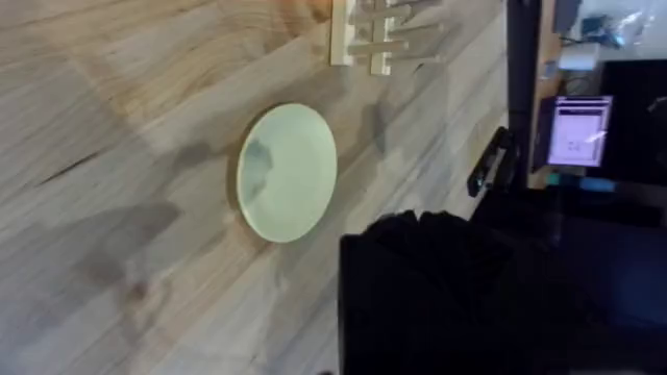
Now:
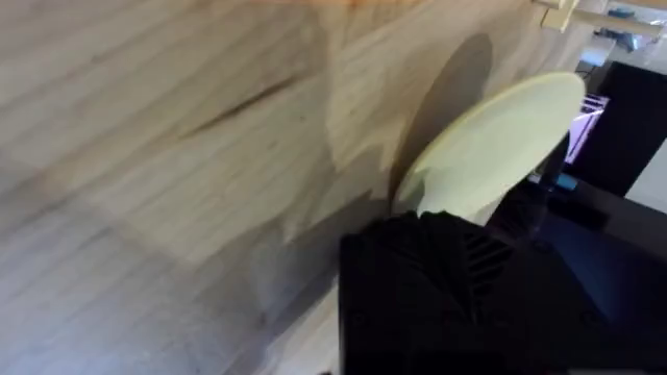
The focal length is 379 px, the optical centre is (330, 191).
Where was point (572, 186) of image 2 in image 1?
[607, 188]
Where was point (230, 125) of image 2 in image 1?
[62, 178]
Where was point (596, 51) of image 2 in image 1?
[577, 58]
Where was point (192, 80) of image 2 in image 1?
[33, 163]
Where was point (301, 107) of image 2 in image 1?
[109, 165]
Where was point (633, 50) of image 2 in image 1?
[621, 46]
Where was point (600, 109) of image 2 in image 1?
[608, 108]
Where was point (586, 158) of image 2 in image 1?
[610, 159]
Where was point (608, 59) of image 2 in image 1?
[599, 61]
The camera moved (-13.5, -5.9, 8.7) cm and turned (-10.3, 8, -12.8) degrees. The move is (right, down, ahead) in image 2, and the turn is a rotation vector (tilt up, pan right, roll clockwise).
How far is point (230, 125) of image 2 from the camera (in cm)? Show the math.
Match in image 1: (62, 178)
Lens distortion: small
Corrected for the turn = (62, 178) rotated by (10.3, -8, 12.8) degrees = (-20, 27)
Disparity in x = -20 - 230 = -250 px
Pixels from centre = -20 - 330 = -350 px
Depth = (focal length · move right - pixels from centre · move ahead) / disparity = (379 · (-13.5) - (-350) · 8.7) / (-250) = (-5116.5 - (-3045)) / (-250) = -2071.5 / (-250) = 8.3 cm
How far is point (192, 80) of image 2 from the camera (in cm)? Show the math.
Match in image 1: (33, 163)
Lens distortion: small
Corrected for the turn = (33, 163) rotated by (10.3, -8, 12.8) degrees = (-57, -1)
Disparity in x = -57 - 192 = -249 px
Pixels from centre = -57 - 330 = -387 px
Depth = (focal length · move right - pixels from centre · move ahead) / disparity = (379 · (-13.5) - (-387) · 8.7) / (-249) = (-5116.5 - (-3366.9)) / (-249) = -1749.6 / (-249) = 7.0 cm
